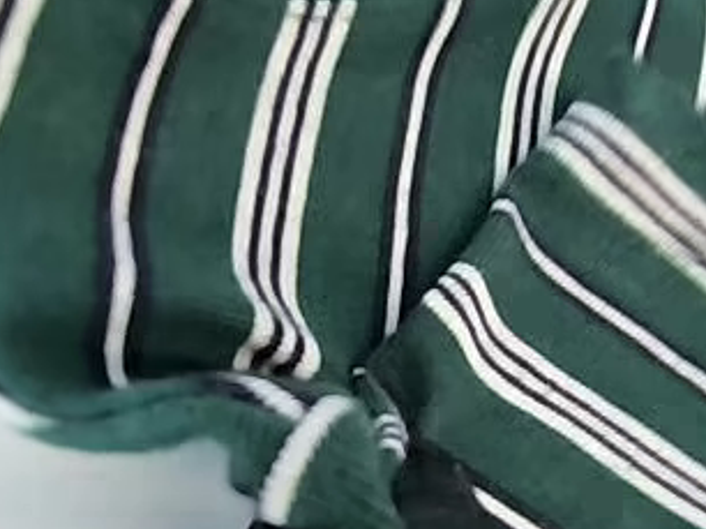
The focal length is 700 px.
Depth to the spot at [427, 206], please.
~12.0 centimetres
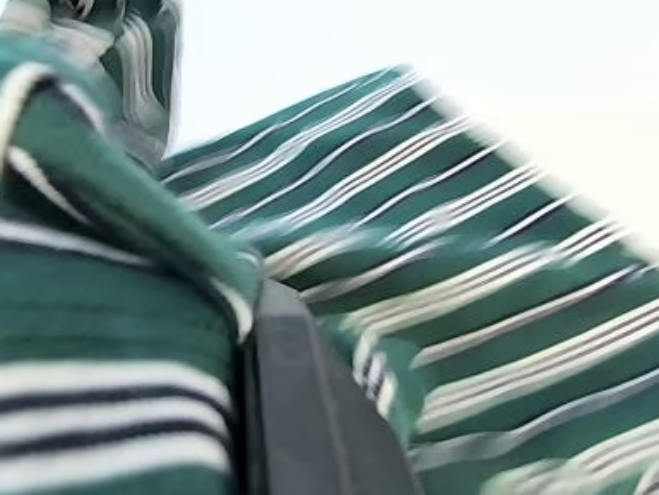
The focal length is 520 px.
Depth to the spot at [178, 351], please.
~6.3 centimetres
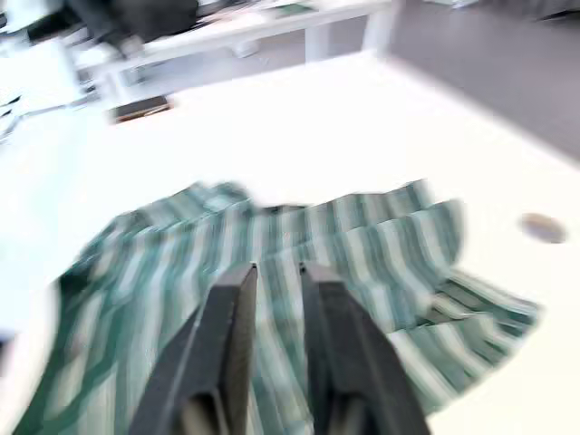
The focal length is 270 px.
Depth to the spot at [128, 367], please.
~22.8 centimetres
